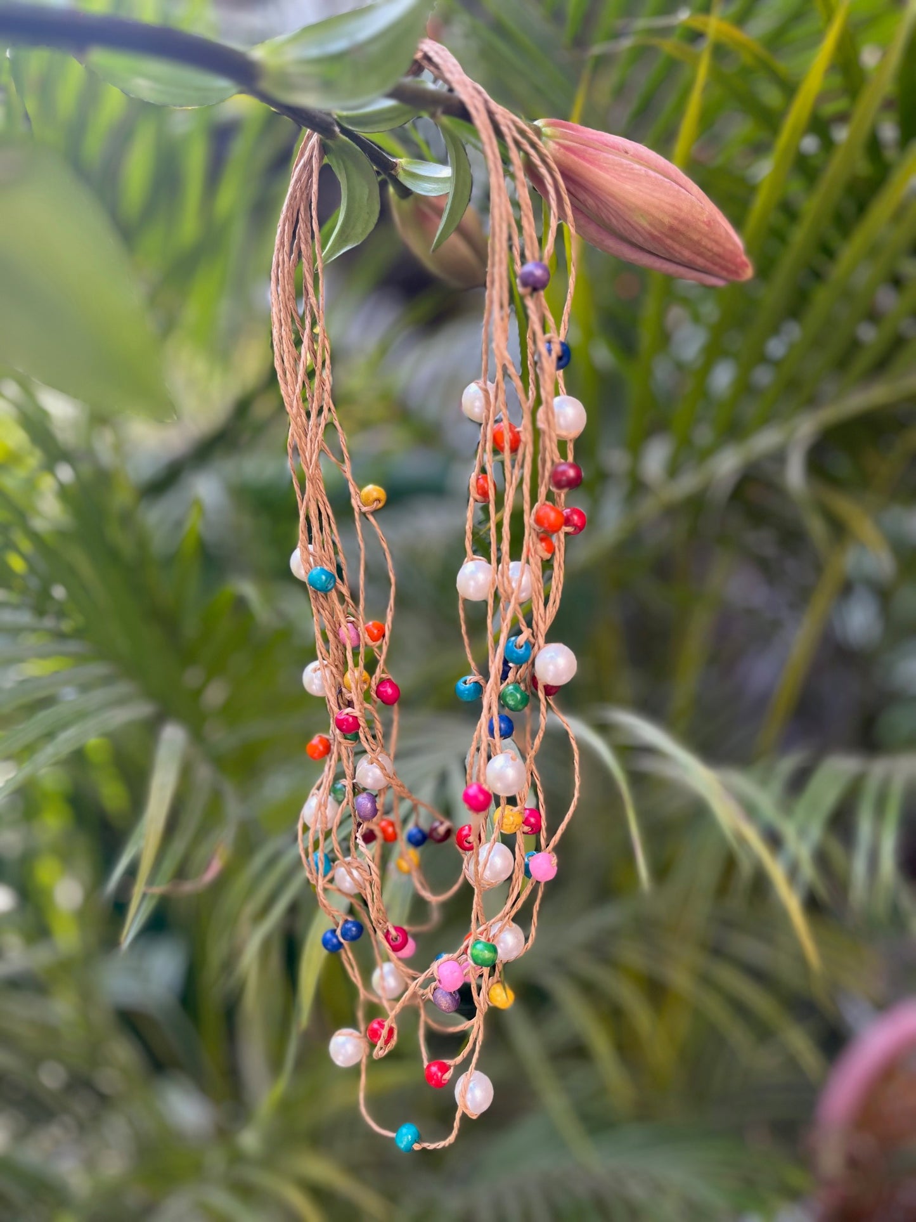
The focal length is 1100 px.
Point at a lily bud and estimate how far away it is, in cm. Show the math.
Location: (641, 207)
Edges: (539, 126), (749, 278)
Span in pixels = √((749 − 539)² + (278 − 126)²) = 259 px
True span ≈ 8.0 cm
Depth = focal length × true span ÷ span in pixels = 1100 × 8.0 ÷ 259 = 34.0 cm
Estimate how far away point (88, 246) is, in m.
0.223
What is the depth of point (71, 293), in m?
0.219
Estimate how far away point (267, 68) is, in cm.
26.2
